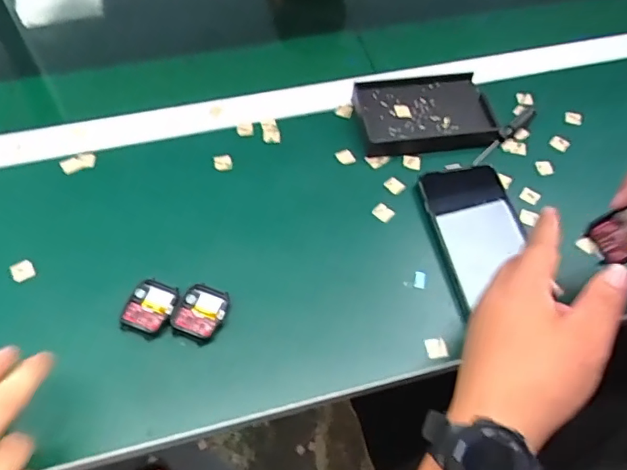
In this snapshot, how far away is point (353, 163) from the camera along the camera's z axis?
0.52 metres

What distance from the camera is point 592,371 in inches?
11.16

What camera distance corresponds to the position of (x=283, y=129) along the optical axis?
0.54m

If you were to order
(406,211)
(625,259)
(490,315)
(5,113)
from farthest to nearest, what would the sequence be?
(5,113), (406,211), (625,259), (490,315)

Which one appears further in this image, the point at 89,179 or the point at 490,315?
the point at 89,179

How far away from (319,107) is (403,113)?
0.304ft

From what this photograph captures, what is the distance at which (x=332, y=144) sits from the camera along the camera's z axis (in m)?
0.53

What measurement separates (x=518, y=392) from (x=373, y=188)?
262 mm

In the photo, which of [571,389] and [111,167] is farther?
[111,167]

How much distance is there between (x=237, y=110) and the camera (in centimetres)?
55.6

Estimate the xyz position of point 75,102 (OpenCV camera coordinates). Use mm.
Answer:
(-311, -172, 667)

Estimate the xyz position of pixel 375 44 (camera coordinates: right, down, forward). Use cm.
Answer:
(8.2, -24.9, 66.8)

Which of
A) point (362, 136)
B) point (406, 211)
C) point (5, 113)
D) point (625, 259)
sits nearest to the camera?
point (625, 259)

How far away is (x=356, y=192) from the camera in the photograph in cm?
50.0

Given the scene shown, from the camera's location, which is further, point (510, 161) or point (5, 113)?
point (5, 113)

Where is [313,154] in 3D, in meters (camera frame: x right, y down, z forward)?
(0.000, -0.083, 0.525)

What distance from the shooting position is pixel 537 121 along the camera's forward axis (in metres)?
0.55

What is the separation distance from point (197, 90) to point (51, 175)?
0.851ft

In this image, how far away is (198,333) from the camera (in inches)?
15.98

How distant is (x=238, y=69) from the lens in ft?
2.19

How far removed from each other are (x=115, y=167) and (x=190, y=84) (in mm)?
221

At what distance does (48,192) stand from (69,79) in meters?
0.23

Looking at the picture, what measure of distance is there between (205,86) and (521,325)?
535mm
